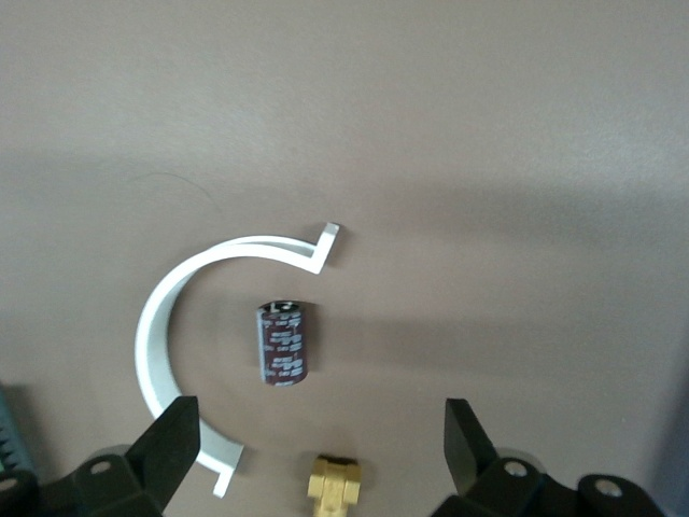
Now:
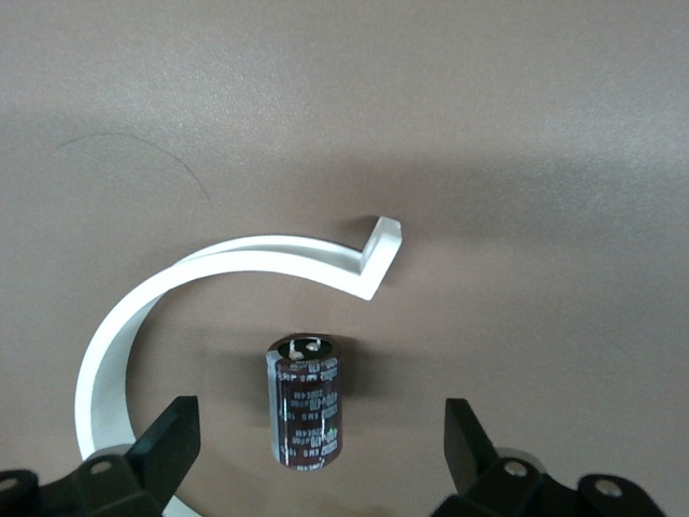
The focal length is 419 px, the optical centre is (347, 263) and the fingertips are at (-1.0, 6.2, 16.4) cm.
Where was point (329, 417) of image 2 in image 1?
[296, 350]
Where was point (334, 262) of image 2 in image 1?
[298, 251]
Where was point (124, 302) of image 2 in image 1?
[167, 278]
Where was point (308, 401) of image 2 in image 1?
[281, 338]
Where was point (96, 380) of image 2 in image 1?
[149, 331]
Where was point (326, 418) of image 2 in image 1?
[294, 350]
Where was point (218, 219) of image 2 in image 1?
[226, 225]
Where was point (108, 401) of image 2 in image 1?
[155, 346]
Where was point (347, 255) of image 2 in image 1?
[306, 247]
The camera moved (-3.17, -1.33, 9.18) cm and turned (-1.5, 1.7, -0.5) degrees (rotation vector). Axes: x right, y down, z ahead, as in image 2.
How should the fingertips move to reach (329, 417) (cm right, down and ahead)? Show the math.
Match in image 1: (296, 350)
Lens distortion: small
Corrected for the turn = (296, 350) rotated by (1.5, -1.7, 0.5) degrees = (283, 338)
Disparity in y = 338 - 417 = -79 px
Pixels from centre = 338 - 263 = 75 px
Depth = (focal length * move down - pixels from centre * move ahead) / disparity = (419 * (-1.33) - 75 * 9.18) / (-79) = (-557.27 - 688.5) / (-79) = -1245.77 / (-79) = 15.8 cm
Right of the camera = (x - centre x) * depth / focal length = (329 - 347) * 15.8 / 419 = -0.7 cm
Down from the camera = (y - centre y) * depth / focal length = (417 - 263) * 15.8 / 419 = 5.8 cm
From the fingertips = (right, down, depth) - fingertips = (-0.7, 5.8, 15.8) - (-1.0, 6.2, 16.4) = (0.3, -0.4, -0.6) cm
Between the fingers? yes
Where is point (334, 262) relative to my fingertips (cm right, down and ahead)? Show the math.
Match in image 1: (298, 251)
Lens distortion: small
Corrected for the turn = (298, 251) rotated by (1.5, -1.7, 0.5) degrees = (285, 239)
Disparity in x = 285 - 334 = -49 px
Pixels from centre = 285 - 347 = -62 px
Depth = (focal length * move right - pixels from centre * move ahead) / disparity = (419 * (-3.17) - (-62) * 9.18) / (-49) = (-1328.23 - (-569.16)) / (-49) = -759.07 / (-49) = 15.5 cm
Right of the camera = (x - centre x) * depth / focal length = (334 - 347) * 15.5 / 419 = -0.5 cm
Down from the camera = (y - centre y) * depth / focal length = (262 - 263) * 15.5 / 419 = 0.0 cm
From the fingertips = (right, down, depth) - fingertips = (-0.5, 0.0, 15.5) - (-1.0, 6.2, 16.4) = (0.5, -6.2, -0.9) cm
Between the fingers? no
